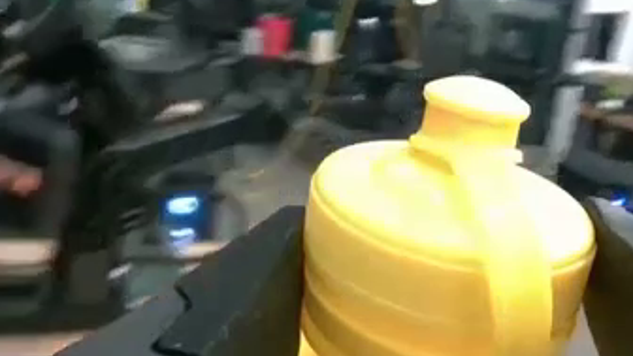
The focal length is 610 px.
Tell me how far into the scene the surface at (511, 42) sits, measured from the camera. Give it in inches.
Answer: 180.3 inches.
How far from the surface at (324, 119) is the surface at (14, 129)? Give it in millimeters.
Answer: 3997 millimeters.
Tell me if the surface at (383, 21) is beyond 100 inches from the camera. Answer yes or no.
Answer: Yes.
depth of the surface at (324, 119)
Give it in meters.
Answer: 4.322 meters.
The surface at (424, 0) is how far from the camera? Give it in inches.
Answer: 170.3 inches.
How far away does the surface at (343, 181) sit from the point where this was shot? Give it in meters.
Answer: 0.095 meters.
